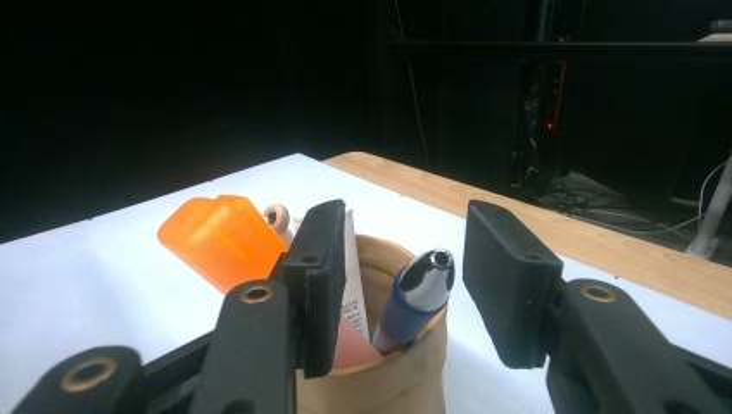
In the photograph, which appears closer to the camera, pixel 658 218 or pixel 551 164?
pixel 658 218

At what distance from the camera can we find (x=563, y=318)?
6.7 centimetres

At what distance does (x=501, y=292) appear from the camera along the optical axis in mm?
79

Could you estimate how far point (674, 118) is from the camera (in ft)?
4.338

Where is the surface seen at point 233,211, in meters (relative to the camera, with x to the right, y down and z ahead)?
(-0.031, 0.001, 0.087)

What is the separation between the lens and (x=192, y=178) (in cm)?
106.7

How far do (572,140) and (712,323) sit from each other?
5.992 feet

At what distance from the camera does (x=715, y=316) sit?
0.217 meters

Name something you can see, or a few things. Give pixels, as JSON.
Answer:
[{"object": "blue pen", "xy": [413, 299]}]

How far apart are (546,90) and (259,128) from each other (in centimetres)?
139.6

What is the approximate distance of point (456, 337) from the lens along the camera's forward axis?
21.6 centimetres

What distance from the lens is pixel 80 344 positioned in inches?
8.93

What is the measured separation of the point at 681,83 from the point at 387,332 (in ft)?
5.454

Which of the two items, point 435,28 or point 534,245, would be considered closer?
point 534,245

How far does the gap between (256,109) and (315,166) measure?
0.741m

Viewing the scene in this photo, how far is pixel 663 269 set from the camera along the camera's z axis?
0.285 m

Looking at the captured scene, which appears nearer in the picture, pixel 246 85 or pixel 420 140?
pixel 246 85

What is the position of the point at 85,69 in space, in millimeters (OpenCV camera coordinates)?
(-638, -315, 843)
